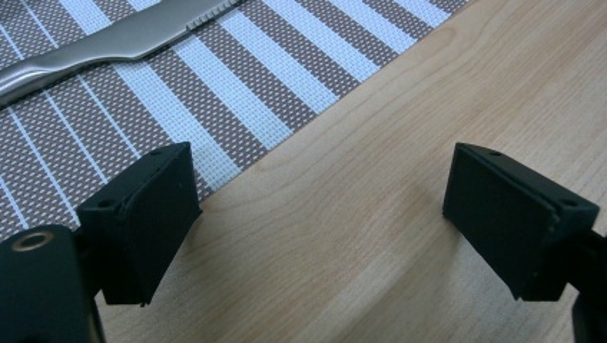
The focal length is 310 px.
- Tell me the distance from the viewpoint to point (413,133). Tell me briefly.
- It's roughly 0.111 m from the lens.
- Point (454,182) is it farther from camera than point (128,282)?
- yes
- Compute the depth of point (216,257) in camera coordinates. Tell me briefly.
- Looks like 0.091 m.
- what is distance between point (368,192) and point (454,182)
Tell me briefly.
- Just about 0.026 m.
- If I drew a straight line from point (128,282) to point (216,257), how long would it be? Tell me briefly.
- I'd say 0.030 m.
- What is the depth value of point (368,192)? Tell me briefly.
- Close to 0.101 m.
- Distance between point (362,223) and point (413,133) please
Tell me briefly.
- Close to 0.039 m.
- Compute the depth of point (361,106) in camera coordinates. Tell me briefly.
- Approximately 0.115 m.
